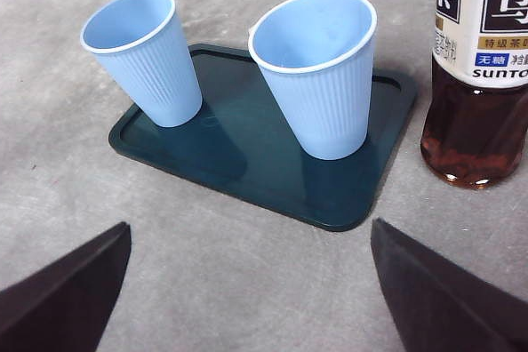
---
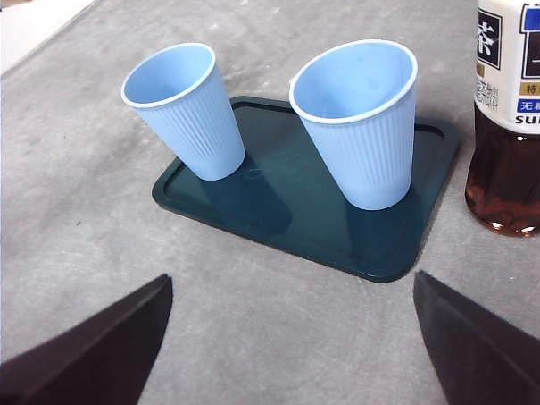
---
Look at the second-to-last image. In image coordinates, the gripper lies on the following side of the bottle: left.
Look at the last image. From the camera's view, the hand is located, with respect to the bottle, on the left.
